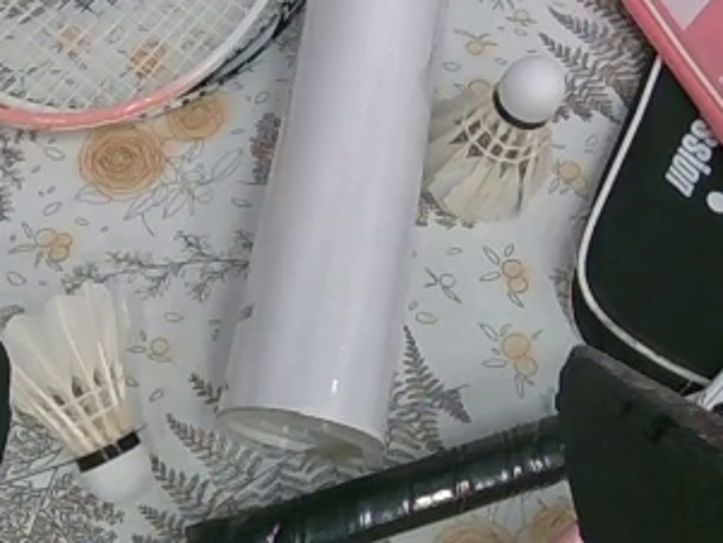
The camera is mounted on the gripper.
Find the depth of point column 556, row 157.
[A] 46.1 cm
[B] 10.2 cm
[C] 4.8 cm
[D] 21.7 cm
A
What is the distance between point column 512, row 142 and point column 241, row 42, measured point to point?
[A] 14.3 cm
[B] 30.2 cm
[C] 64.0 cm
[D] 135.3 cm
A
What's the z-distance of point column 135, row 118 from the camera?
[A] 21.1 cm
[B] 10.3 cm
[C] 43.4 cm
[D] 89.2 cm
C
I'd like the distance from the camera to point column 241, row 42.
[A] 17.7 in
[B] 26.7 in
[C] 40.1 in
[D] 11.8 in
A
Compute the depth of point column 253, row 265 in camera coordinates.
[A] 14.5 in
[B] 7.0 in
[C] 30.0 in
A
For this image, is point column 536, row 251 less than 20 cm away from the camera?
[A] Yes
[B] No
B
